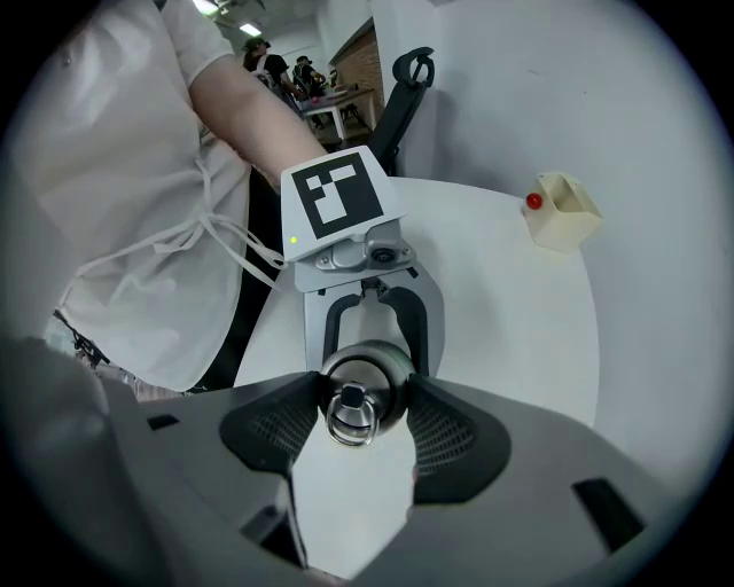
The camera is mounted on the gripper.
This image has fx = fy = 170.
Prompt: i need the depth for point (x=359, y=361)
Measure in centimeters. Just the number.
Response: 9.2

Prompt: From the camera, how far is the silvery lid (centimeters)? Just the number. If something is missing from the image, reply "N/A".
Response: 8.0

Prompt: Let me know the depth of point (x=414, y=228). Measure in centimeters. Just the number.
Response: 30.3

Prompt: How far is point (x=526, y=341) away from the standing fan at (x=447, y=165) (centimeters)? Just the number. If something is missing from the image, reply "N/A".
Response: N/A

